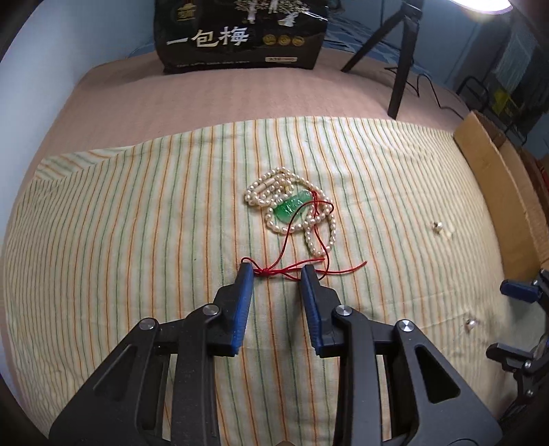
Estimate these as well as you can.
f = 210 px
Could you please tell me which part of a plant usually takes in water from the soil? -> The roots
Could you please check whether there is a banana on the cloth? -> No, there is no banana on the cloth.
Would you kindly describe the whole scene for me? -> A black two-fingered gripper reaches over a pale cloth where a string of white beads, a green piece and a thin red cord lie together. A dark package with light lettering sits at the back, near a black stand and a bright light. A cardboard box is at the right, with parts of another black device below it.
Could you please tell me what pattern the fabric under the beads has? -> The fabric has thin orange and green stripes on a pale background.
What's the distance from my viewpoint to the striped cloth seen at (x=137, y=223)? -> 126 millimeters or so.
